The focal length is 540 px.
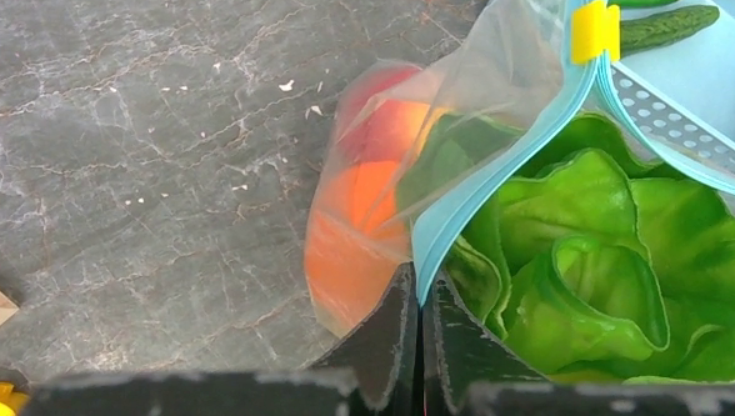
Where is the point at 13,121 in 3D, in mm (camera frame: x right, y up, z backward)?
(-206, 50, -340)

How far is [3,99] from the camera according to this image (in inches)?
13.43

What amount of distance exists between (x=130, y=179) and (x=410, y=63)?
204mm

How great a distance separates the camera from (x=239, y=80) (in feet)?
1.221

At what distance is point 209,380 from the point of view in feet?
0.115

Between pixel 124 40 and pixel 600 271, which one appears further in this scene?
pixel 124 40

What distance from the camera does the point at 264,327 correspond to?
34.6 centimetres

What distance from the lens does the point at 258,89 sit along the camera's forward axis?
37.4cm

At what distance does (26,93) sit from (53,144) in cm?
3.5

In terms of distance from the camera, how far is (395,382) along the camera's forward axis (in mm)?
74

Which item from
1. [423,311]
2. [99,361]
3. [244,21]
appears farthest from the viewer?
[244,21]

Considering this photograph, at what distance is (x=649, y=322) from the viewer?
134 mm

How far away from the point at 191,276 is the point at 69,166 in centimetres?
9.6

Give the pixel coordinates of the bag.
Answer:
[491, 59]

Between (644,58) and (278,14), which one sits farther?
(644,58)

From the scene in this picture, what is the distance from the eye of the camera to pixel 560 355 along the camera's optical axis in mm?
132

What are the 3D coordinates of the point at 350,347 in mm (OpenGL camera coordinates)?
(-3, -23, -91)

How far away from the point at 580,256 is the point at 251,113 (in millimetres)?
275
